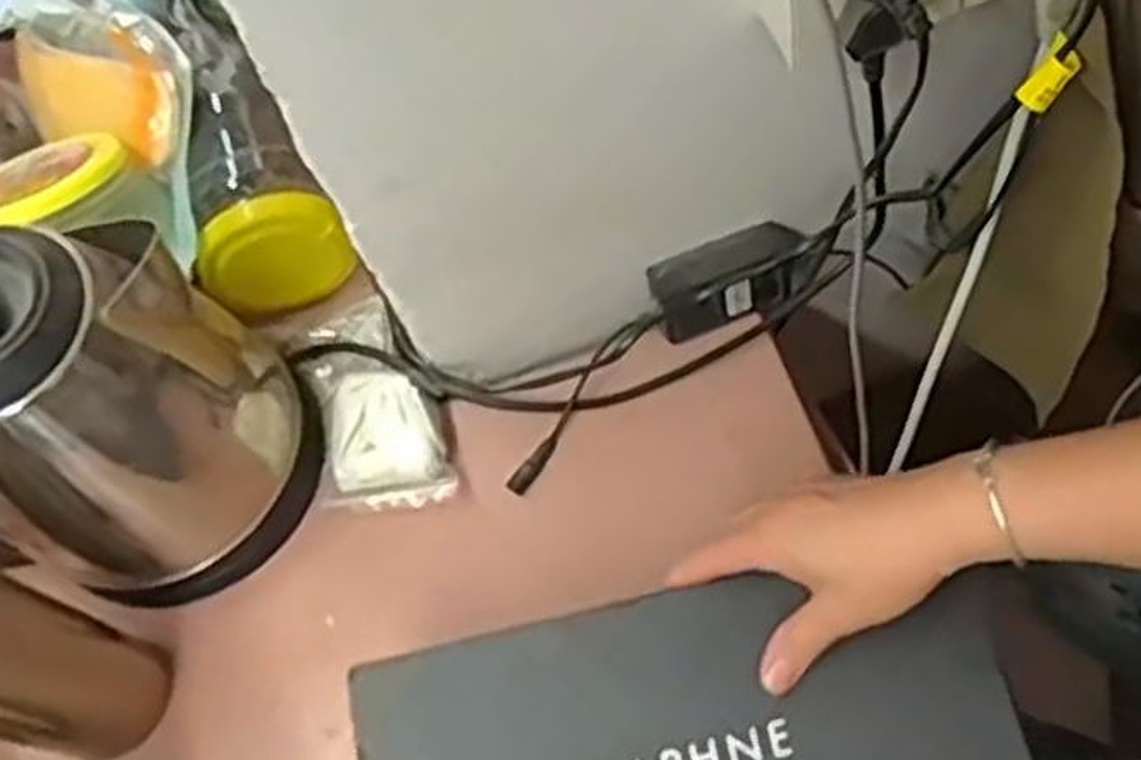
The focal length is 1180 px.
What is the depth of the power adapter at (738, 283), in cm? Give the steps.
Edge pixels: (653, 303), (810, 249)
True size ~ 10.1 cm
Size in the image = sqrt((810 - 653)**2 + (303 - 249)**2) = 166 px
Distance from the camera = focal length * true size / size in the image = 1180 * 10.1 / 166 = 71.8 cm
